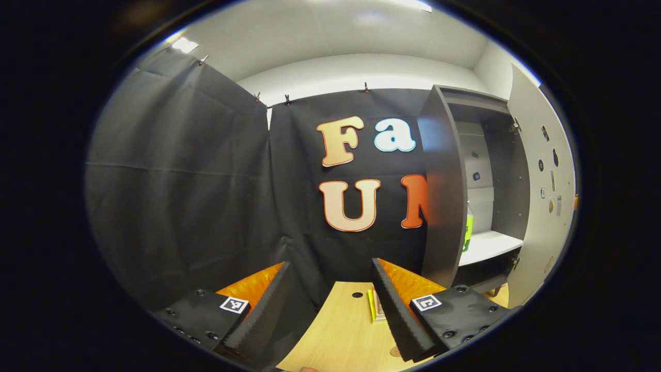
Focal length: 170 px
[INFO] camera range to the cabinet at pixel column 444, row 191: 47 centimeters
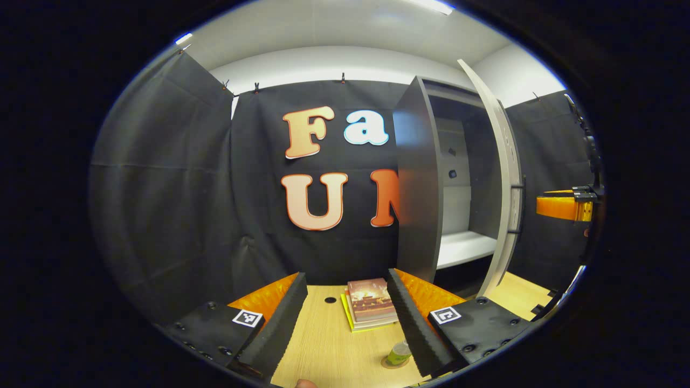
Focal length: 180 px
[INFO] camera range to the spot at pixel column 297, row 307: 10 centimeters
